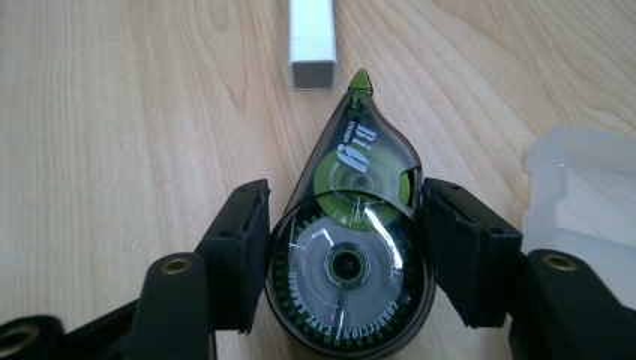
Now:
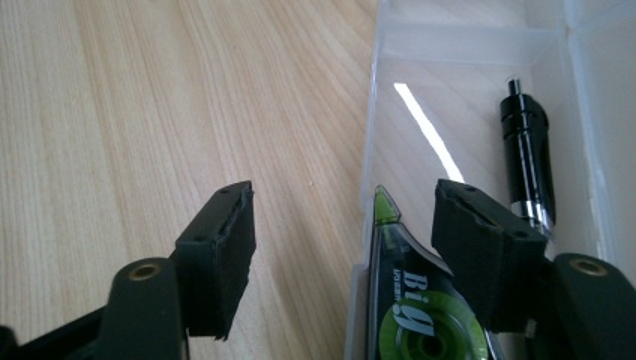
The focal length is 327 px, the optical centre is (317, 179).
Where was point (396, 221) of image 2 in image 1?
moved
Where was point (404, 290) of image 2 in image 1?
moved
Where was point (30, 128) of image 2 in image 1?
[75, 274]
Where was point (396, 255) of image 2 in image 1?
moved
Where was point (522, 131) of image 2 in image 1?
out of view
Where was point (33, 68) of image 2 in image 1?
[85, 182]
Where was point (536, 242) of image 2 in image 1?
on the gripper
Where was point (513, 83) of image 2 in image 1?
out of view
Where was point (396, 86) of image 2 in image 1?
hidden
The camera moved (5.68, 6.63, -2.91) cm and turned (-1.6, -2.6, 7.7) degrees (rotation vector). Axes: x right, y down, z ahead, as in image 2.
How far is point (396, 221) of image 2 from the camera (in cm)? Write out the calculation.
In image 1: it moved, so can't triangulate
Estimated depth: about 11.0 cm
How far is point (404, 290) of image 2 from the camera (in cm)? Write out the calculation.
In image 1: it moved, so can't triangulate
Estimated depth: about 10.0 cm
